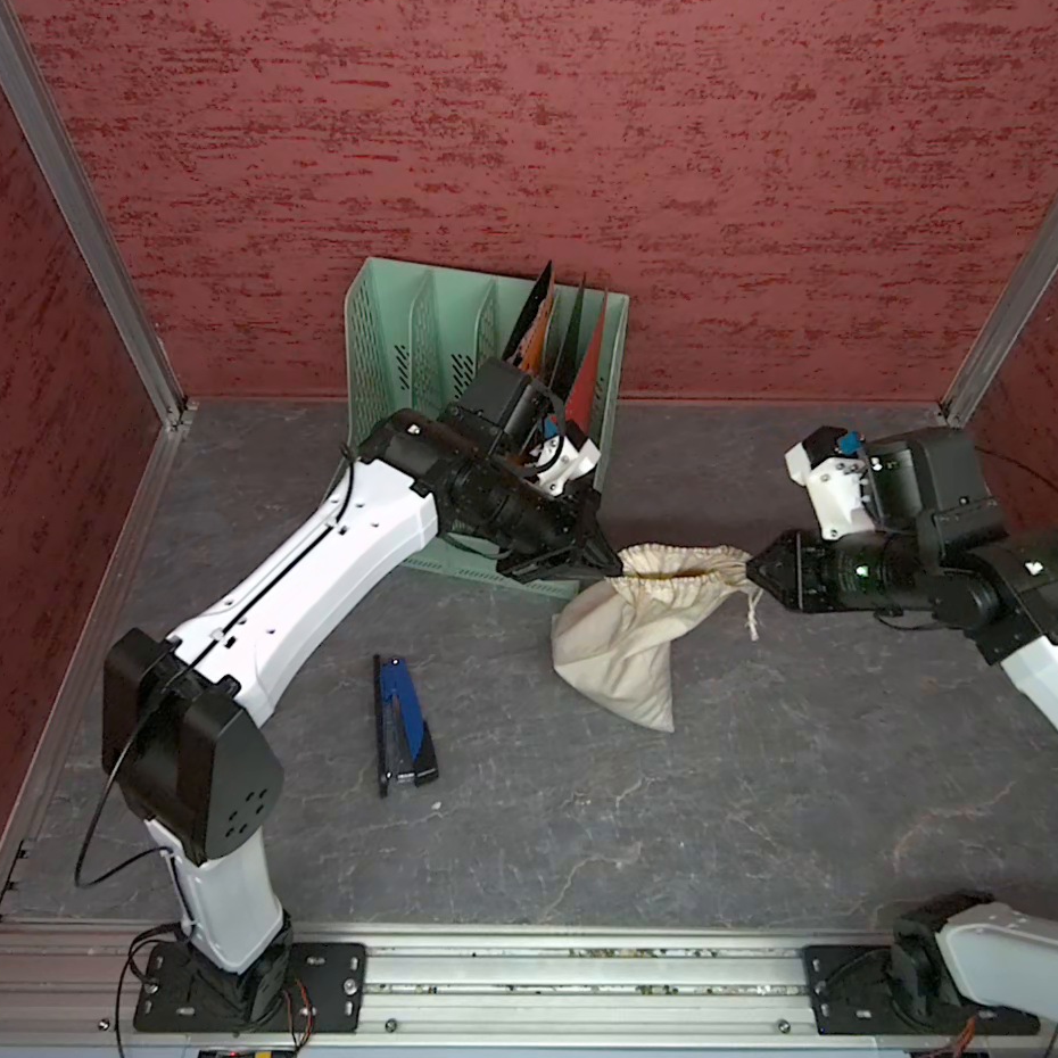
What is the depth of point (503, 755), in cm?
89.8
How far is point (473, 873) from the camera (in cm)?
82.3
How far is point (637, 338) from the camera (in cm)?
117.8
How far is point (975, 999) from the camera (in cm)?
62.3
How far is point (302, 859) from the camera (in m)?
0.833
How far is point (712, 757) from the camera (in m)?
0.902
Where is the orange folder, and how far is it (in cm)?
(532, 349), 85.0 cm
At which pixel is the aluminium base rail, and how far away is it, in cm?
(650, 990), 76.8 cm
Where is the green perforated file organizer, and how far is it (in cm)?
(395, 346), 110.7 cm
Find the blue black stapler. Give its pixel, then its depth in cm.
(404, 744), 88.3 cm
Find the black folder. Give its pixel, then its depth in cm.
(510, 355), 84.9 cm
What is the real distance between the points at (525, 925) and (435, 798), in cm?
15.4
